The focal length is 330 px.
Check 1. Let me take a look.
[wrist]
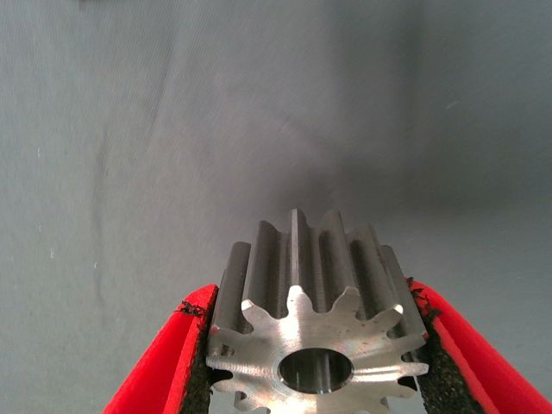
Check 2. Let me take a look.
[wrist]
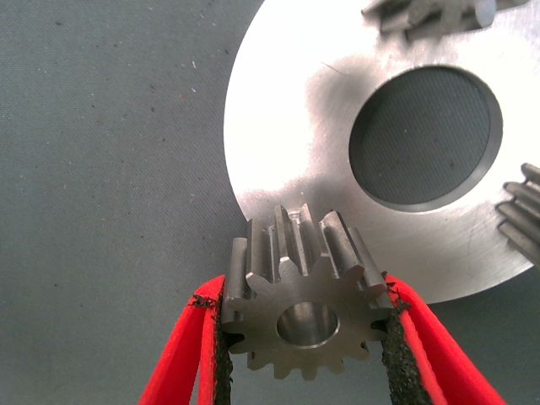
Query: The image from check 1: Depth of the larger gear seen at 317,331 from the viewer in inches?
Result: 2.8 inches
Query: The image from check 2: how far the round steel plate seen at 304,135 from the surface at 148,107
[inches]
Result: 2.3 inches
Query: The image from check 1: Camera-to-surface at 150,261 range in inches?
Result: 6.5 inches
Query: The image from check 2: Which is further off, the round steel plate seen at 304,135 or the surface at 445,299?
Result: the surface at 445,299
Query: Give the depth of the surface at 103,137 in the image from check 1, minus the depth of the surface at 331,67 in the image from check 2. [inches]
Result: 1.3 inches
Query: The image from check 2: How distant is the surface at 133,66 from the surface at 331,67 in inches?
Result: 2.7 inches
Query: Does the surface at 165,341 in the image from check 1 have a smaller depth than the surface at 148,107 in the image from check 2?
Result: yes
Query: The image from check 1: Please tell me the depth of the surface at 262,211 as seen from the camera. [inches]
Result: 6.0 inches
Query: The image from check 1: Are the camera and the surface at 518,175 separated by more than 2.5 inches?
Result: yes
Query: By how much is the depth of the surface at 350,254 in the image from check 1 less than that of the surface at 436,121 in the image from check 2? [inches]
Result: 1.3 inches
